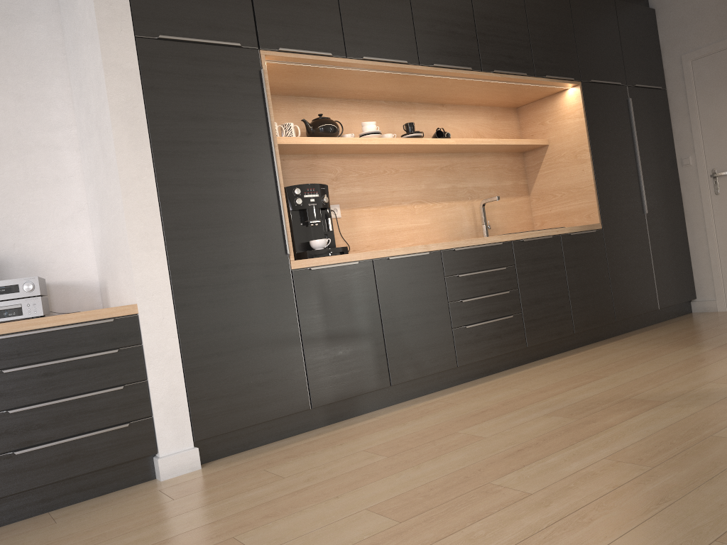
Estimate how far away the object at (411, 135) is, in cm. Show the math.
Endpoints: (401, 135), (424, 135)
Actual span ~ 15.3 cm
Span in pixels = 424 - 401 = 23 px
Focal length ~ 630 px
Distance from the camera = focal length * actual span / span in pixels = 630 * 15.3 / 23 = 419.1 cm
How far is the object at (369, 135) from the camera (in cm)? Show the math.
Endpoints: (359, 135), (383, 135)
Actual span ~ 15.3 cm
Span in pixels = 383 - 359 = 24 px
Distance from the camera = focal length * actual span / span in pixels = 630 * 15.3 / 24 = 401.6 cm
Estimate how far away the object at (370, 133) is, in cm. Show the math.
Endpoints: (358, 135), (381, 133)
Actual span ~ 14.5 cm
Span in pixels = sqrt((381 - 358)**2 + (135 - 133)**2) = 23 px
Distance from the camera = focal length * actual span / span in pixels = 630 * 14.5 / 23 = 397.2 cm
